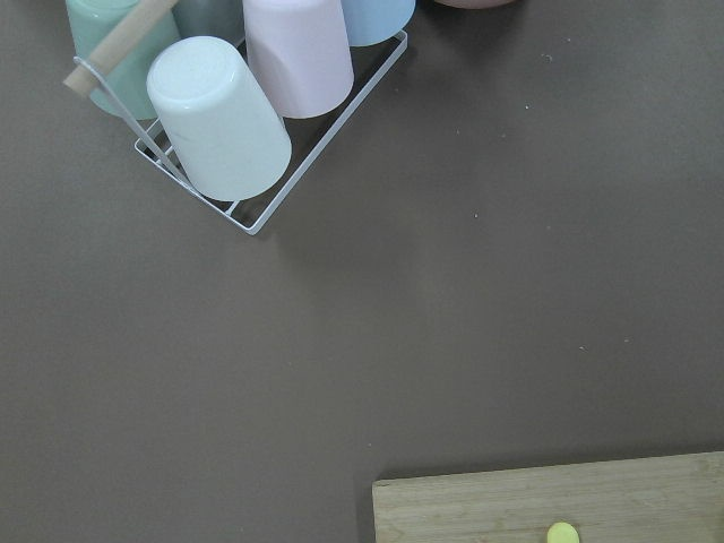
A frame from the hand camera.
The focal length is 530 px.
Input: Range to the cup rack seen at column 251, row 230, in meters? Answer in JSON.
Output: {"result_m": 0.438}
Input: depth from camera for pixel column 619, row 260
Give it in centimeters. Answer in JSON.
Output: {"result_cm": 42.9}
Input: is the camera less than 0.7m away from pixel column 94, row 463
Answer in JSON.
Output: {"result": true}
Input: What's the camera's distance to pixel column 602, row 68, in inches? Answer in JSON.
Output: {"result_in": 18.5}
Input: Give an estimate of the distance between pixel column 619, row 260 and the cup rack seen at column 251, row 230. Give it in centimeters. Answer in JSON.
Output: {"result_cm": 30.3}
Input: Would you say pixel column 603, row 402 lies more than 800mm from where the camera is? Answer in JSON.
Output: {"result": false}
